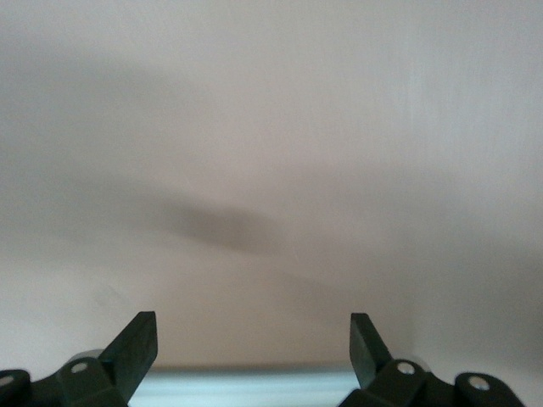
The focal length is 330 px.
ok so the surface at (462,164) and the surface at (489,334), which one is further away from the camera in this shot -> The surface at (489,334).
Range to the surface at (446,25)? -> 20.2cm.
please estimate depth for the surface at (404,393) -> 9.3cm.
